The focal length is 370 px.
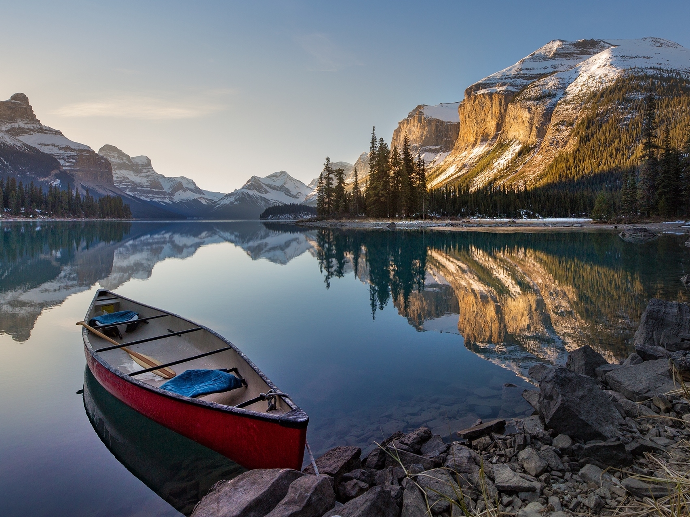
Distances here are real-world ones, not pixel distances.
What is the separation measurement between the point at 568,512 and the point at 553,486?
21.9 inches

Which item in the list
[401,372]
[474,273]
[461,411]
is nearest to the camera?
[461,411]

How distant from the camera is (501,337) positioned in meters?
12.5

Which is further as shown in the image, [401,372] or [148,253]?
[148,253]

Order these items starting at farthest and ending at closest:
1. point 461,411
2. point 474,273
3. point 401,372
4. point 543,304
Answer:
point 474,273 → point 543,304 → point 401,372 → point 461,411

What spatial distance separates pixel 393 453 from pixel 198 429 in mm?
3196

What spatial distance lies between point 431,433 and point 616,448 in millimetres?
2708

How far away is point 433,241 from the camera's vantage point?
51.1m

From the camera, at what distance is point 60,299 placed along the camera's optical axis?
1891 centimetres

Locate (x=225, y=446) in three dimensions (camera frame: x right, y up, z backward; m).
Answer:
(-1.86, -2.94, -5.79)

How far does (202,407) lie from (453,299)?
14.4 metres

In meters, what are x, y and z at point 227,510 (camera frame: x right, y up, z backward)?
(-1.39, -2.99, -4.40)

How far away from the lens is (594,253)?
114 ft

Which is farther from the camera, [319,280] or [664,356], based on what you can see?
[319,280]

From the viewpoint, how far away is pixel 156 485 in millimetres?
6125

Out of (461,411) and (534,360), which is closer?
(461,411)

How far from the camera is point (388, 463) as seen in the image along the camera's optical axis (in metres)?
5.87

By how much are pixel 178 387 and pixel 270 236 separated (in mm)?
73771

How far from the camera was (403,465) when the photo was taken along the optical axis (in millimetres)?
5598

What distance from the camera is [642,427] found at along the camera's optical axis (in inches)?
239

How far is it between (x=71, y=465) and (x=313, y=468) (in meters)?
4.41

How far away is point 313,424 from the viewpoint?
24.5 feet

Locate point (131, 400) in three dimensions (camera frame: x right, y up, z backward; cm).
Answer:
(-423, -282, -737)
